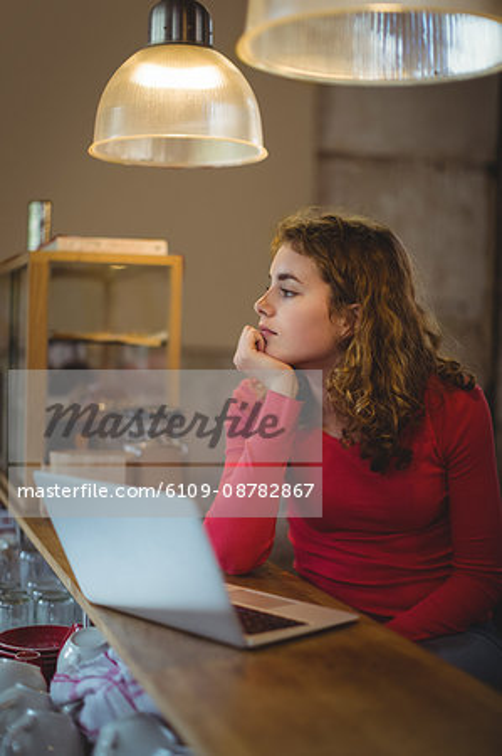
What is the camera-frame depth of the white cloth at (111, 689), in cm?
127.8
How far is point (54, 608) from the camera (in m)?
1.911
